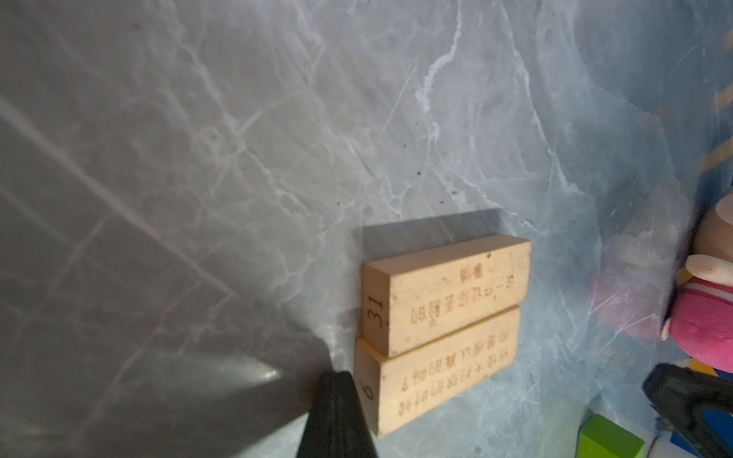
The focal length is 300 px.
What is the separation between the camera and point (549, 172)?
158 millimetres

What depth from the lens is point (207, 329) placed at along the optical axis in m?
0.073

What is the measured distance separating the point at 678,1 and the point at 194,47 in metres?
0.311

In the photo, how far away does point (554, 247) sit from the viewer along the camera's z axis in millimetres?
175

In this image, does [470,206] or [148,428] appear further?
[470,206]

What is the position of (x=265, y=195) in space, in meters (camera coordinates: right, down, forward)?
(-0.027, -0.008, 0.076)

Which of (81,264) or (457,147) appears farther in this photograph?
(457,147)

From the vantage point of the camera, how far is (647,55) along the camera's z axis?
205 millimetres

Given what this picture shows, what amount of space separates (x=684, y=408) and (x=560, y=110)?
0.429ft

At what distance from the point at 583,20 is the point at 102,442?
0.769 feet

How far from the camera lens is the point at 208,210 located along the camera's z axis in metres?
0.068

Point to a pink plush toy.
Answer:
(730, 299)

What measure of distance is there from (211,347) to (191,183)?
4.0 centimetres

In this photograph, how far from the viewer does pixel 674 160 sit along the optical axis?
10.65 inches

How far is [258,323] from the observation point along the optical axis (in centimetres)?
8.1

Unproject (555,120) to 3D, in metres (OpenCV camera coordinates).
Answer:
(0.091, -0.049, 0.153)

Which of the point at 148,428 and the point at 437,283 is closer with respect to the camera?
the point at 148,428

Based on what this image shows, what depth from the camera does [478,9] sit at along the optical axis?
11.0 cm
